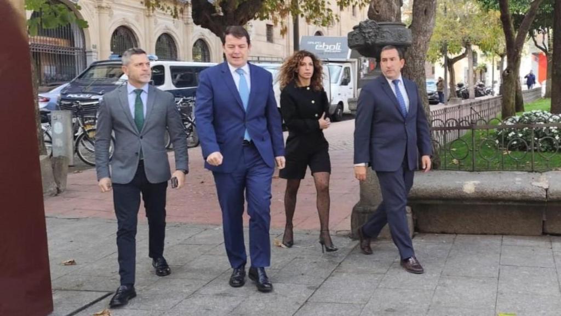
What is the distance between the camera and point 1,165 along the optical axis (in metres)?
3.82

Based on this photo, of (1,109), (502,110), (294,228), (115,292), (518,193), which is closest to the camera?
(1,109)

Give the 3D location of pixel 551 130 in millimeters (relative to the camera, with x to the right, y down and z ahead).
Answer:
(2963, -296, 7324)

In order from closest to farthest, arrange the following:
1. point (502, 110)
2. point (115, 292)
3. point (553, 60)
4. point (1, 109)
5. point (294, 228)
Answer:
point (1, 109) < point (115, 292) < point (294, 228) < point (553, 60) < point (502, 110)

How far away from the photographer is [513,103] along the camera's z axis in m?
15.6

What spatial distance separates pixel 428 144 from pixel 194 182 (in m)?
5.55

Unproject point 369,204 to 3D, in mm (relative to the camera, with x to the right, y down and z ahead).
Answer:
(796, 419, 6004)

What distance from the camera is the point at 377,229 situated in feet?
17.9

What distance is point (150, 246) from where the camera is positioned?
205 inches

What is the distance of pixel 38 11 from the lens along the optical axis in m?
8.95

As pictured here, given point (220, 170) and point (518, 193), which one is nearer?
point (220, 170)

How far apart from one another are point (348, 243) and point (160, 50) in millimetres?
26523

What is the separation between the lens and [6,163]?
3.85m

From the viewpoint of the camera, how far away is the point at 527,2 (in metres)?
24.5

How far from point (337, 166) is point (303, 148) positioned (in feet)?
19.2

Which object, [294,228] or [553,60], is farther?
[553,60]

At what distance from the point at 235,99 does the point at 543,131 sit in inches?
165

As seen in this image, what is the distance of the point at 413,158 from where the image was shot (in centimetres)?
513

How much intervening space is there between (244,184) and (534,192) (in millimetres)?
2560

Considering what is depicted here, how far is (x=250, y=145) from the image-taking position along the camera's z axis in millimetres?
4750

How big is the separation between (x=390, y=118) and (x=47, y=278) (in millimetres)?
2648

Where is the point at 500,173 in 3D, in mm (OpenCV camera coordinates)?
(2036, 145, 6211)

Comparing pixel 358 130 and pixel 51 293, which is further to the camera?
pixel 358 130
